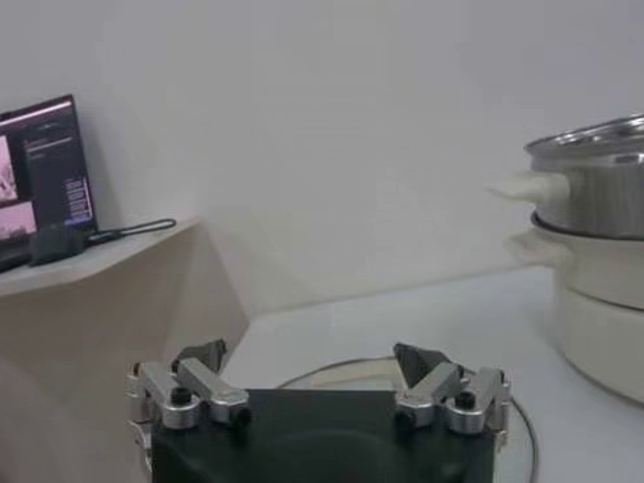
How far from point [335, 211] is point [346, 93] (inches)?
7.7 in
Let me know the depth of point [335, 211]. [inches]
29.6 in
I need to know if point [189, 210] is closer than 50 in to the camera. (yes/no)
Yes
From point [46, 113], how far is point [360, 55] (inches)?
22.3 in
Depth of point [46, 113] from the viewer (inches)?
29.5 in
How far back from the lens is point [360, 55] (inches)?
27.6 in
